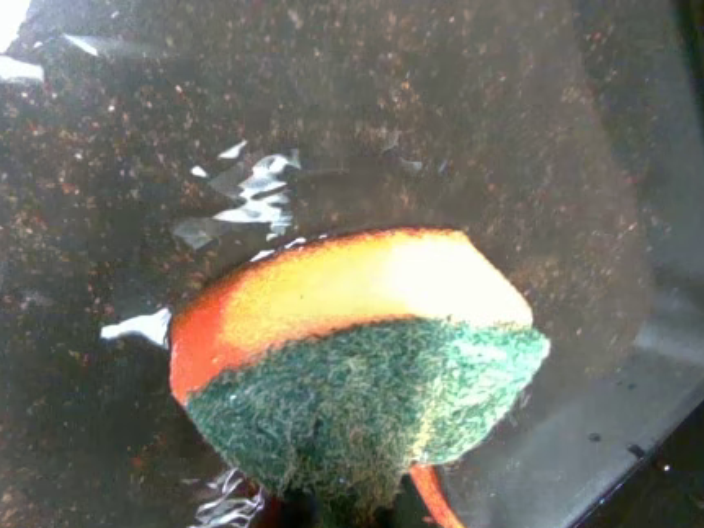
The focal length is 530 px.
- on the wrist cam picture how far up or down is the sponge located at <361, 350> from where the fingers aim
Reply in plain English.
- That's 2.9 centimetres up, gripper frame.
- Estimate the left/right move needed to align the gripper with the sponge located at <361, 350>. Reply in plain English.
- Estimate: 0.3 centimetres right.
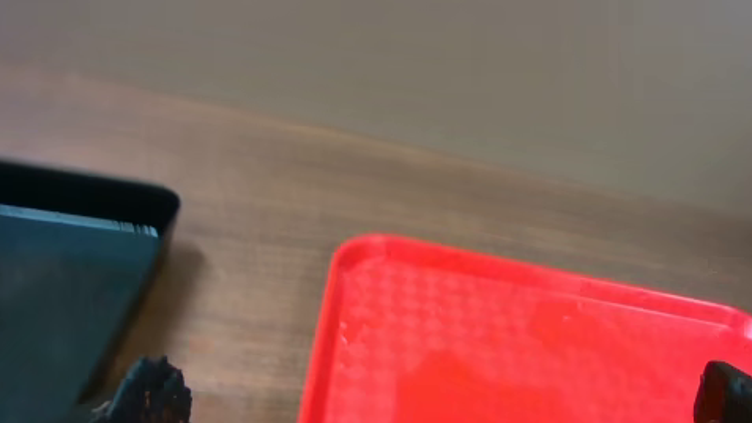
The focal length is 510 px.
- Estimate the left/right move needed to align the gripper with the black tray located at <54, 237>. Reply in plain English.
- Estimate: 24.8 centimetres left.
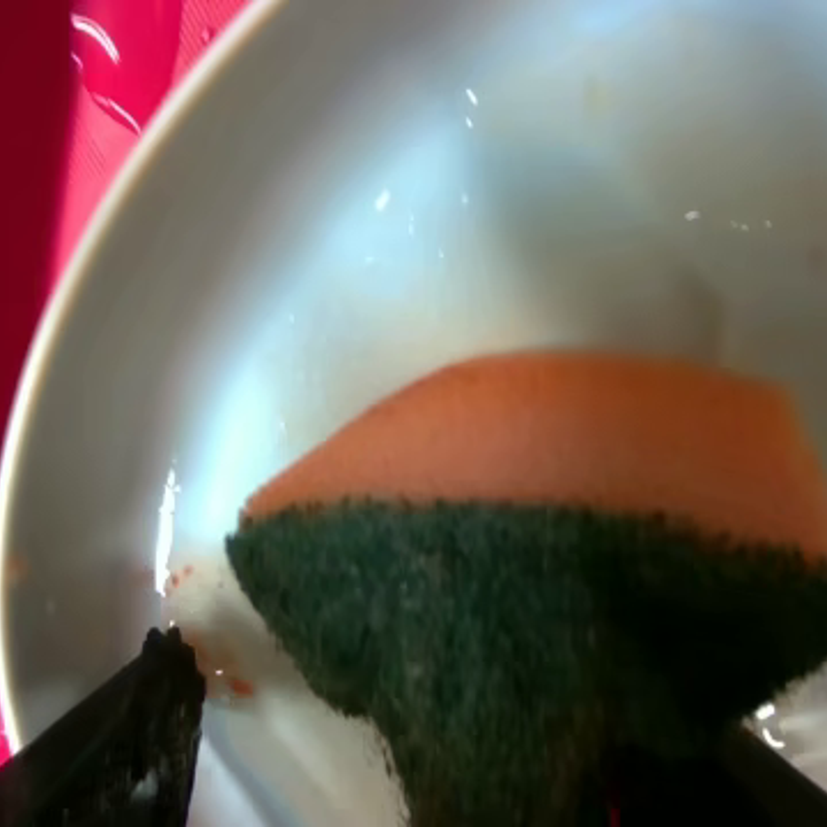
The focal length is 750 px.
- Estimate the left/right move needed to align the gripper with the sponge located at <534, 563>. Reply in plain English.
- Estimate: 1.5 centimetres right.
